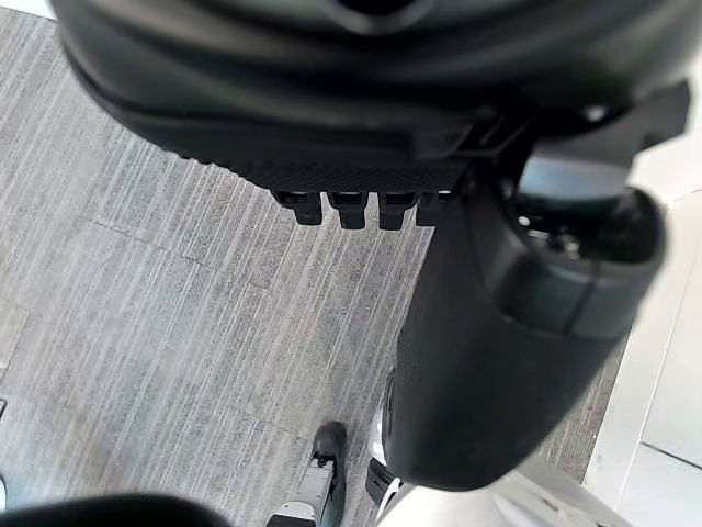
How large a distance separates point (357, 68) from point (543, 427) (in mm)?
70

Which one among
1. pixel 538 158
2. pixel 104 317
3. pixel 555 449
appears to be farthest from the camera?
pixel 104 317

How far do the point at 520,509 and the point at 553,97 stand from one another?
0.351ft

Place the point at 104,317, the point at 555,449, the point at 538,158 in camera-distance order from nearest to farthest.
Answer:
the point at 538,158
the point at 555,449
the point at 104,317

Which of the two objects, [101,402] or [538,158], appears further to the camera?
[101,402]

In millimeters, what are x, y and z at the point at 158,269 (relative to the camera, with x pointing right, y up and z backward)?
(-417, 19, -662)

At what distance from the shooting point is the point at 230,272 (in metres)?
0.65

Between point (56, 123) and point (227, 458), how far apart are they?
32.20 inches

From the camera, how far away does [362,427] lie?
0.59 metres

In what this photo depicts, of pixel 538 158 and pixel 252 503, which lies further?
pixel 252 503

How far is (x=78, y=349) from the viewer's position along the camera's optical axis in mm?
657

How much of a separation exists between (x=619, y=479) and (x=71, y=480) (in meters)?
0.96

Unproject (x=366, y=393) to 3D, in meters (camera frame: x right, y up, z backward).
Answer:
(0.002, -0.209, -0.599)

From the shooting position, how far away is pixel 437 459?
0.08 m

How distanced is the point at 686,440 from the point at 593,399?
16.6cm

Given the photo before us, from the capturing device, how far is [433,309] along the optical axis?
0.215ft

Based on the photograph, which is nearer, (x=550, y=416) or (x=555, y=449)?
(x=550, y=416)

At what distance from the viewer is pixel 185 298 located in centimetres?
64.9

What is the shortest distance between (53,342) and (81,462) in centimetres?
24.6

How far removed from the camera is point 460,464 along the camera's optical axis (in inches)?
3.11

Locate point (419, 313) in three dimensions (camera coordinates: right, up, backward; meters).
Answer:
(0.012, -0.008, -0.073)

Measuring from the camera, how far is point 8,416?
0.65 metres

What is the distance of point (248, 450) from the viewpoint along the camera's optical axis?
0.60 metres
